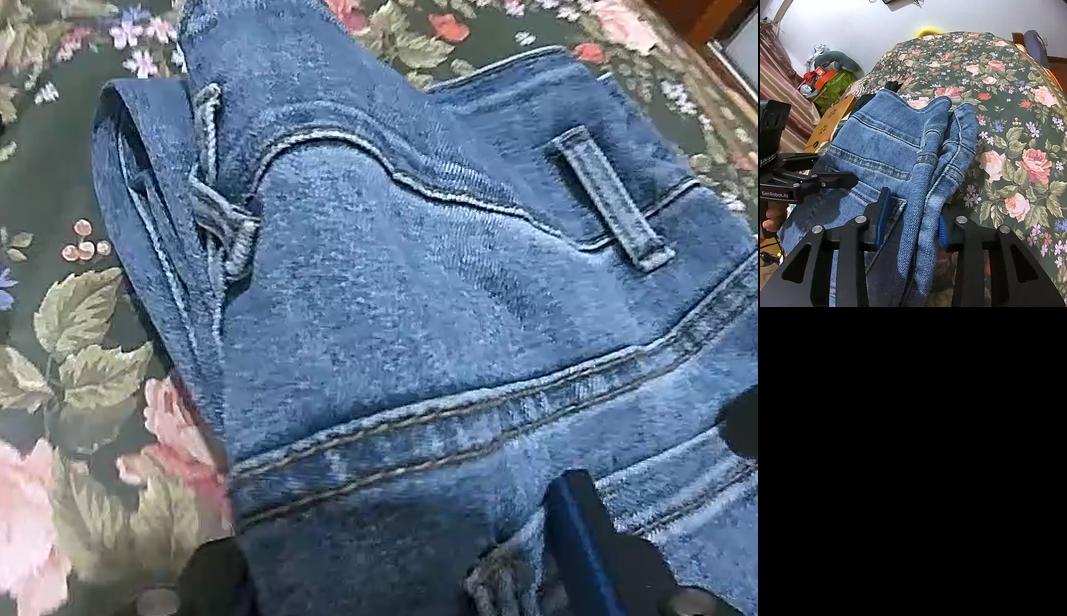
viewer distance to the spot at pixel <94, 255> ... 17.2 cm
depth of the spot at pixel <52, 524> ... 13.0 cm
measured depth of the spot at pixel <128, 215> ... 16.6 cm
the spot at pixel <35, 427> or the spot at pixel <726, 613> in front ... The spot at pixel <726, 613>
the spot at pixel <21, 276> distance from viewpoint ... 16.0 cm
